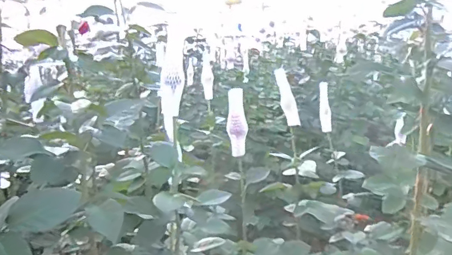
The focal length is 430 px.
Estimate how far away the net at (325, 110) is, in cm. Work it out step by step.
Endpoints: (323, 81), (325, 132)
Real size ≈ 10.0 cm
Size in pixels = √((325 - 323)² + (132 - 81)²) = 51 px
Distance = focal length · real size / size in pixels = 430 · 10.0 / 51 = 84.3 cm
